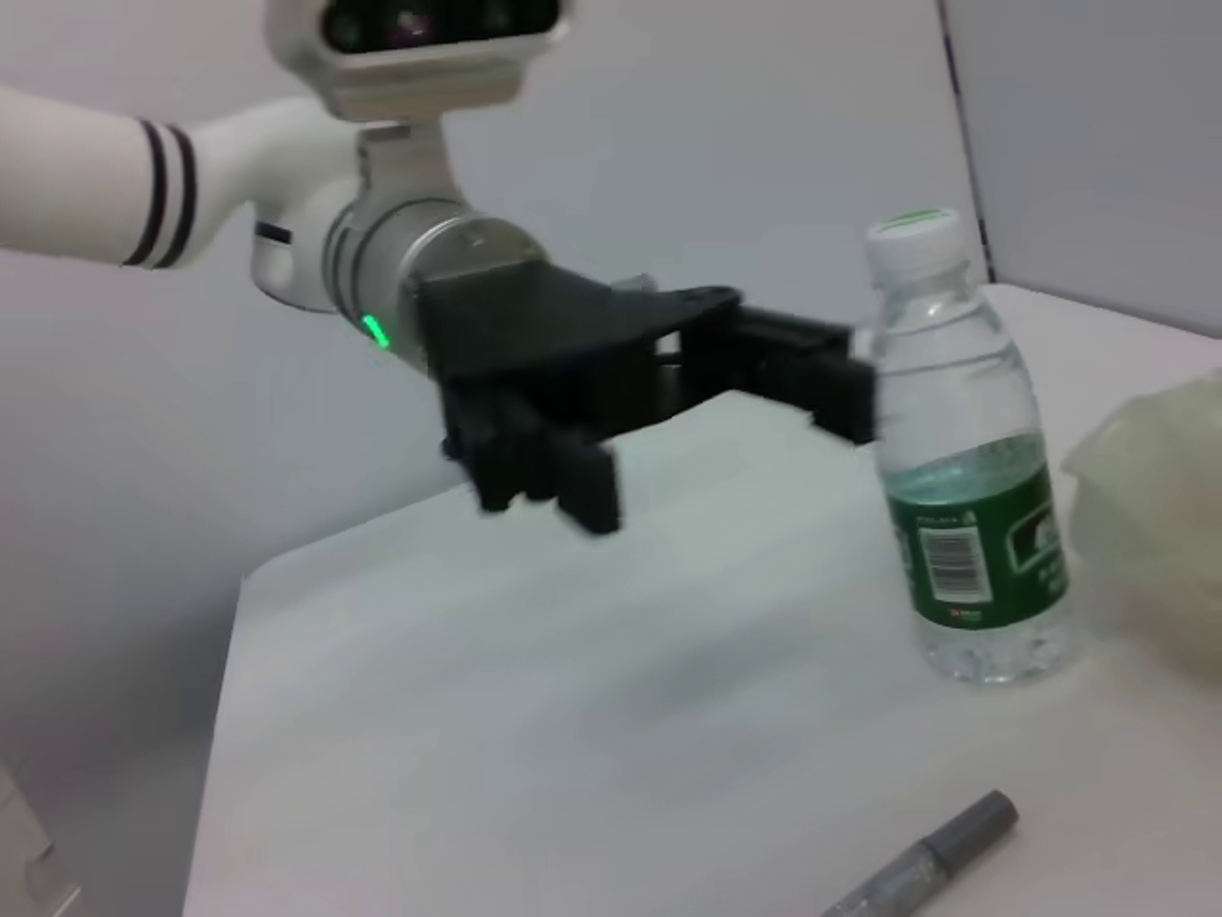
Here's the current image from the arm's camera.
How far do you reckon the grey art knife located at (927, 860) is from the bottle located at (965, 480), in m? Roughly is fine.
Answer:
0.13 m
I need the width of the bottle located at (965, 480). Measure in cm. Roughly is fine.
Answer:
6 cm
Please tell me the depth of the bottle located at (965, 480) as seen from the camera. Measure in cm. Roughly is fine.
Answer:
41 cm
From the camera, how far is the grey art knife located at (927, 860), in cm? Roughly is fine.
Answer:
36 cm
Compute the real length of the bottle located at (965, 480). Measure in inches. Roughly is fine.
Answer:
7 in
